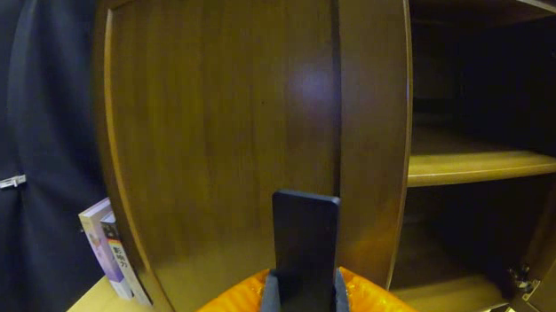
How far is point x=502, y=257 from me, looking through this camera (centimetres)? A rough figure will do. Around 34 cm
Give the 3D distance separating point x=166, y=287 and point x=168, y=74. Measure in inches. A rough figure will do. Around 11 in
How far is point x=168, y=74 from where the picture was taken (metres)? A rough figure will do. Around 0.20 m
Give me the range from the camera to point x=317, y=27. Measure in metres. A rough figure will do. Around 0.14 m
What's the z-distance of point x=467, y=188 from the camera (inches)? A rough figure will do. Around 19 in
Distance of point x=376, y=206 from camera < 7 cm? No
